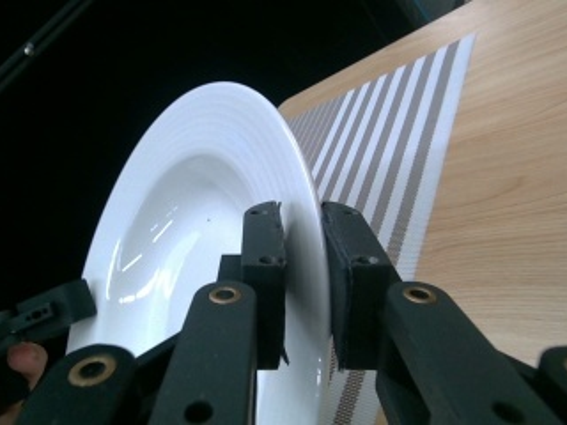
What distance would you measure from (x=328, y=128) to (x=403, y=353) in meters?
0.398

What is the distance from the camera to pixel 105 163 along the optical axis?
41.67 inches

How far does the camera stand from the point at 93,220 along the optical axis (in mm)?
1058

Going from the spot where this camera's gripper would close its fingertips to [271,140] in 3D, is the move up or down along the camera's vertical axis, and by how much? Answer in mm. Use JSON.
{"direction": "up", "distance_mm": 29}

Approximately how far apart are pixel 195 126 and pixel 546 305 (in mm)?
181

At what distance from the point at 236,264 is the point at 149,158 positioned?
147 mm

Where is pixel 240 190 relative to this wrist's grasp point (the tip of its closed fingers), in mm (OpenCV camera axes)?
(-23, -16, 54)

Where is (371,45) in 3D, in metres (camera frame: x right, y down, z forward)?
(0.307, -0.590, 1.364)

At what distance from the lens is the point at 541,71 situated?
0.266 meters

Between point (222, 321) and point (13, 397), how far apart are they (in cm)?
24.1

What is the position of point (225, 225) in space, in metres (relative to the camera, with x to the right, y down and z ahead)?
(-0.028, 0.006, 0.183)

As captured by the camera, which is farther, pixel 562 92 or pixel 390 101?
pixel 390 101

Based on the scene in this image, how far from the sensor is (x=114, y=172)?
107.4 centimetres

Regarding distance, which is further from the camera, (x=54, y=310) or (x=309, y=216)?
(x=54, y=310)

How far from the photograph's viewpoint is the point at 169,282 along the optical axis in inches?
8.24

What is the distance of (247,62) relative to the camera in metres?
1.237

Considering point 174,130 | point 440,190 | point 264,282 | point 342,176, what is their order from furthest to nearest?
1. point 342,176
2. point 440,190
3. point 174,130
4. point 264,282

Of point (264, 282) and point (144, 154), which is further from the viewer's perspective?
point (144, 154)

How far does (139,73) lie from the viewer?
1.073 m

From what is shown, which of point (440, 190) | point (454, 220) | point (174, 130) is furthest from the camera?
point (440, 190)

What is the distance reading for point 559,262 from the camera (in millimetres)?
185

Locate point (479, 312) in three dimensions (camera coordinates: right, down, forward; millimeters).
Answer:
(98, 50, 197)

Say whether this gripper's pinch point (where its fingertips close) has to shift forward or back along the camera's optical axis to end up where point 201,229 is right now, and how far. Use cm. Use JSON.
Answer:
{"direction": "forward", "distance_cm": 8.5}

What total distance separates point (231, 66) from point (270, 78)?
0.455 ft

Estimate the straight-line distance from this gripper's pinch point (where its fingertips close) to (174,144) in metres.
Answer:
0.112

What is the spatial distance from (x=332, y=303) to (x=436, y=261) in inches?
6.72

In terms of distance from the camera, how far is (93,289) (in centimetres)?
23.0
